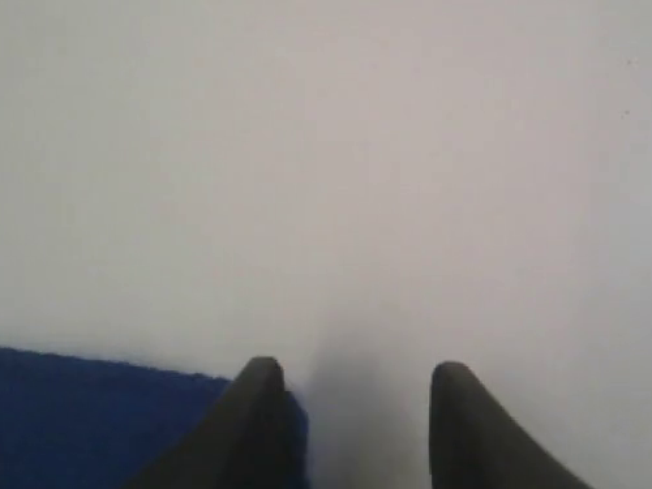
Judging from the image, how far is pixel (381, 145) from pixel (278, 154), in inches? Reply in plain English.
My estimate is 1.0 inches.
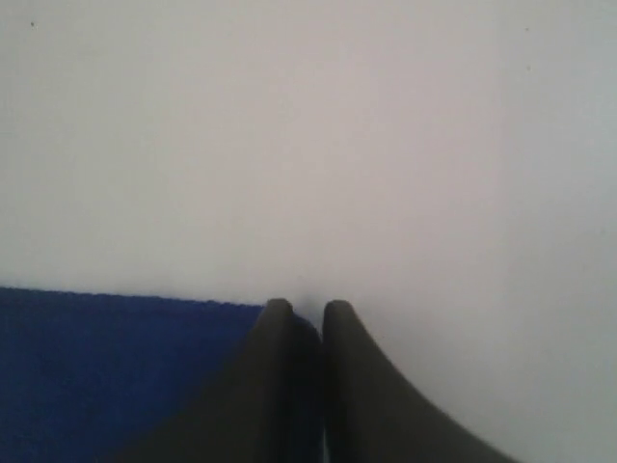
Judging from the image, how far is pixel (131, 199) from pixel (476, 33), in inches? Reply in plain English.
My estimate is 4.7 inches.
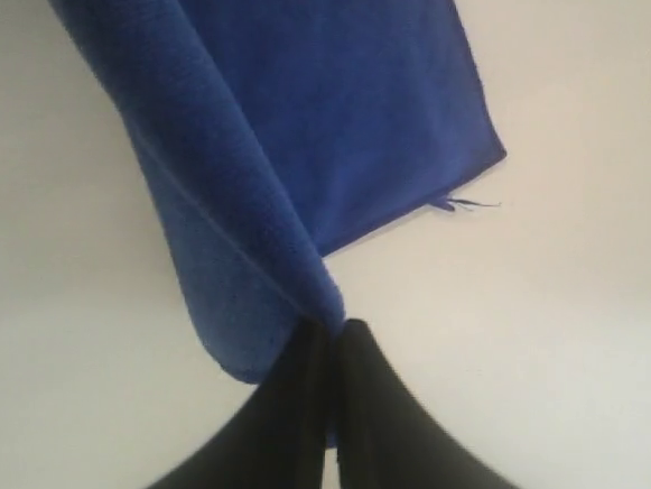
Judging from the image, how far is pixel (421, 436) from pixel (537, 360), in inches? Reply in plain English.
My estimate is 13.1 inches.
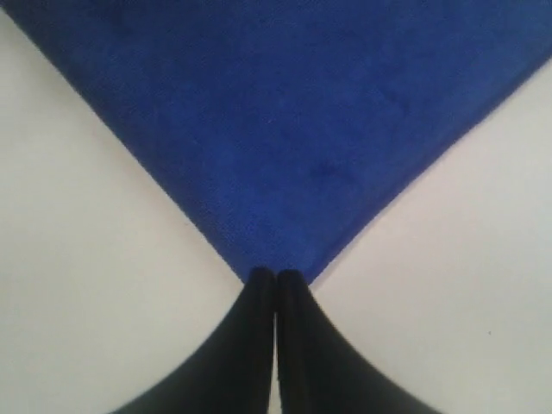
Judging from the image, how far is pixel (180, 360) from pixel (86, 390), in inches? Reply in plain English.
My estimate is 1.5 inches.
